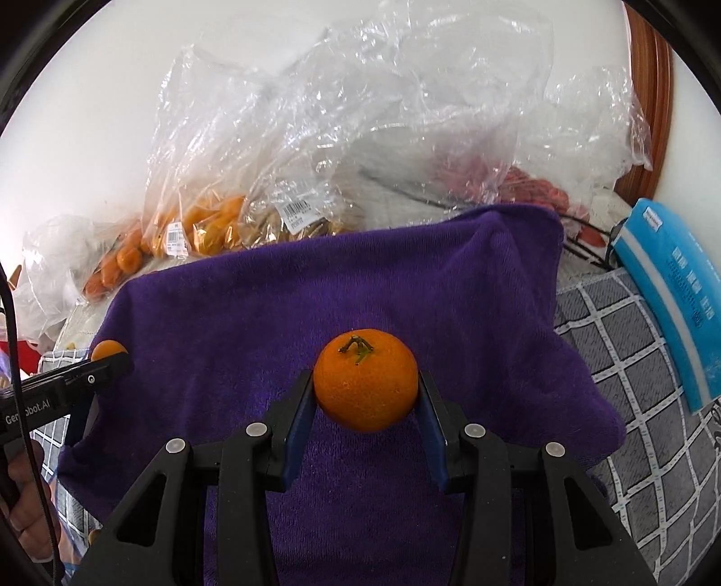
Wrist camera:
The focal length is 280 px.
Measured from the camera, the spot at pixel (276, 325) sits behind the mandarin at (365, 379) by 8 cm.
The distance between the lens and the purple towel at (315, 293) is 19 cm.
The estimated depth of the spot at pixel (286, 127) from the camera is 20 cm.
